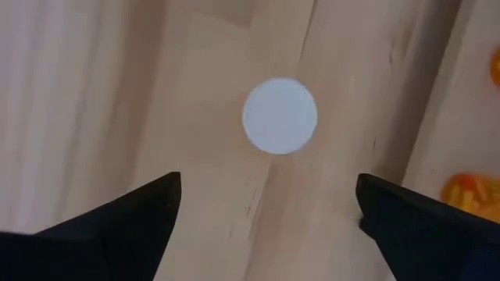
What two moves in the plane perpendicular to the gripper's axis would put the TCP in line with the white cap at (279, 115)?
right by 0.2 inches, up by 0.8 inches

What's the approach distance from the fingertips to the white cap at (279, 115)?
1.8 inches

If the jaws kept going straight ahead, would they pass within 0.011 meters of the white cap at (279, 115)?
no

